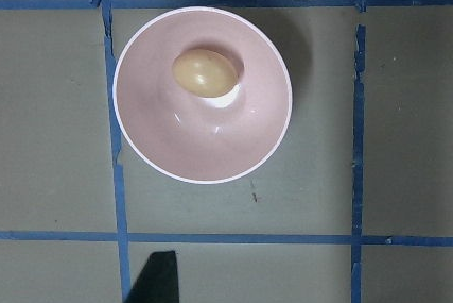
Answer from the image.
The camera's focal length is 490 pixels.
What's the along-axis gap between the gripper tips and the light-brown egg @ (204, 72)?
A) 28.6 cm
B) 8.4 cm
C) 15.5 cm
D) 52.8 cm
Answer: A)
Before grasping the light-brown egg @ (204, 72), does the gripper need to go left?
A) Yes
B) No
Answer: A)
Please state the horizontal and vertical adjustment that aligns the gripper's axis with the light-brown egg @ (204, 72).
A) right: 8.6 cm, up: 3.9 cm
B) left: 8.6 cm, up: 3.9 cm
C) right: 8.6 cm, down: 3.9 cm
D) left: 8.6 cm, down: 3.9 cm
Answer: B)
